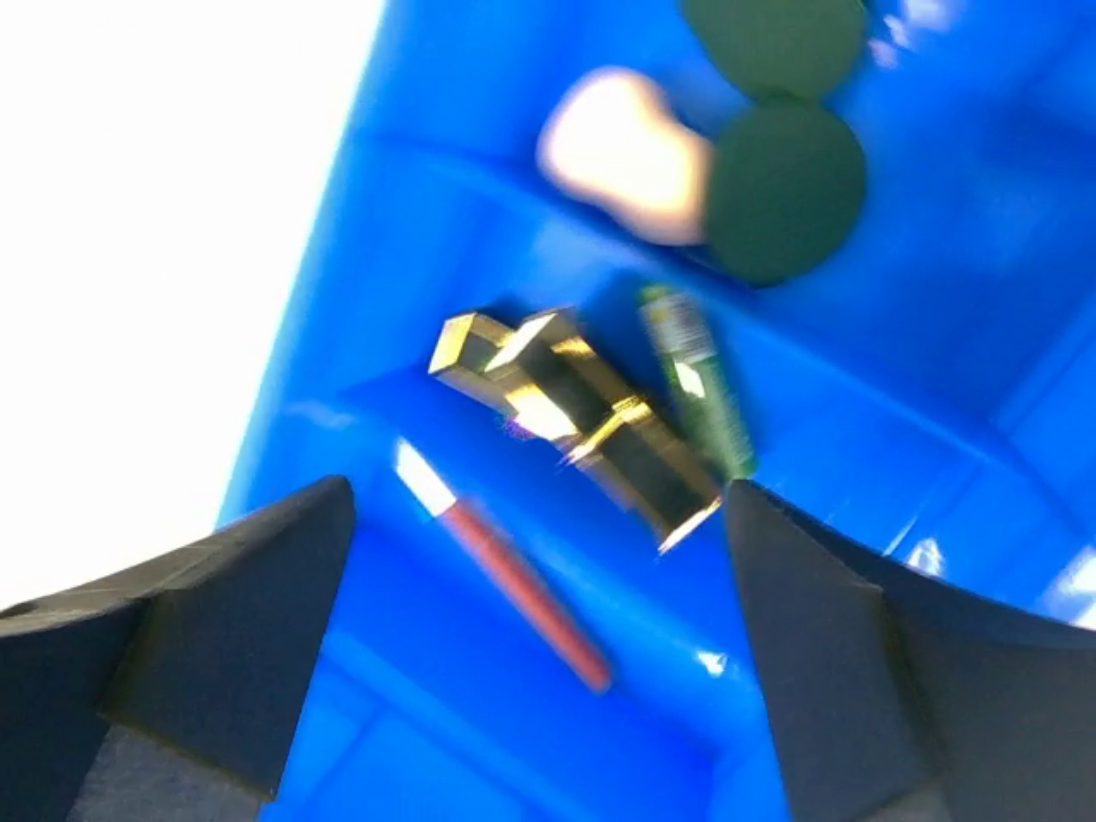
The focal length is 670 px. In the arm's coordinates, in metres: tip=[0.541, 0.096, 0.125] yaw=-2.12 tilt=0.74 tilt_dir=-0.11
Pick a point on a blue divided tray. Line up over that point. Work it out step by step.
Blue divided tray: at (915, 377)
Going straight down, the gripper lands at: (611, 435)
Gap right in the image ≈ 0.084 m
Gap up in the image ≈ 0.015 m
Image right, in the arm's axes = (cos(yaw), sin(yaw)) = (cos(-2.12), sin(-2.12)) = (-0.522, -0.853)
Image up, in the arm's axes = (-sin(yaw), cos(yaw)) = (0.853, -0.522)
Move = gap right * image right + gap up * image up = 0.084 * (-0.522, -0.853) + 0.015 * (0.853, -0.522) = (-0.031, -0.079) m
New position = tip + move = (0.541, 0.096) + (-0.031, -0.079) = (0.510, 0.017) m
Length of the move = sqrt((-0.031)^2 + (-0.079)^2) = 0.085 m
Lined up before moving (within 0.02 m)? 0.085 >= 0.02, so no
